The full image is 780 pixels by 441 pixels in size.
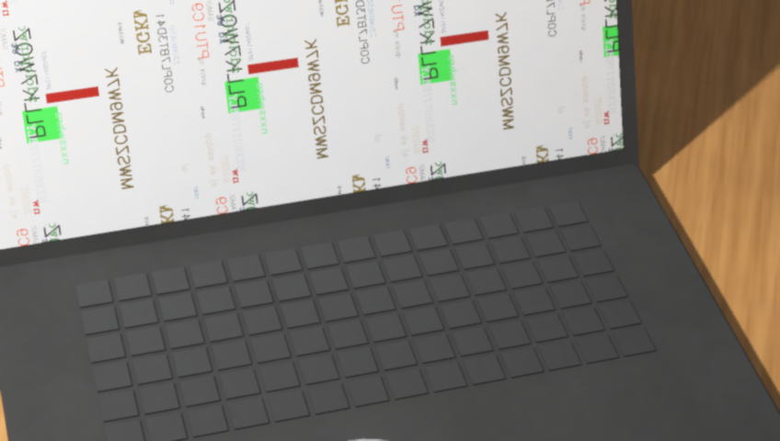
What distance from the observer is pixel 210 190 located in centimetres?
91.4

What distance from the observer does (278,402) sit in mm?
835

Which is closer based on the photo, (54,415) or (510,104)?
(54,415)

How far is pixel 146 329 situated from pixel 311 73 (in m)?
0.154

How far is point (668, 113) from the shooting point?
102.2cm

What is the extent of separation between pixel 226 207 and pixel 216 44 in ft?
0.277

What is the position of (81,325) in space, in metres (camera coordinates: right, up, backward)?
(-0.149, -0.051, -0.870)

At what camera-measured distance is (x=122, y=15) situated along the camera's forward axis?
34.53 inches

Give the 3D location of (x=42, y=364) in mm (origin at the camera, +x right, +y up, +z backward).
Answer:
(-164, -68, -850)

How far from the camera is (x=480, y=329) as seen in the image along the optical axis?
874 millimetres

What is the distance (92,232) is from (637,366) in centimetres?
27.9

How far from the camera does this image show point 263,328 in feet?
2.855

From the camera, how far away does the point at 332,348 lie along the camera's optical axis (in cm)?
86.3

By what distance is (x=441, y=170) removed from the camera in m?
0.943

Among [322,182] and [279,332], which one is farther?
[322,182]

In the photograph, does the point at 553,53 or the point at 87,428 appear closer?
the point at 87,428

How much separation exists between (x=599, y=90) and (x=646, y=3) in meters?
0.169
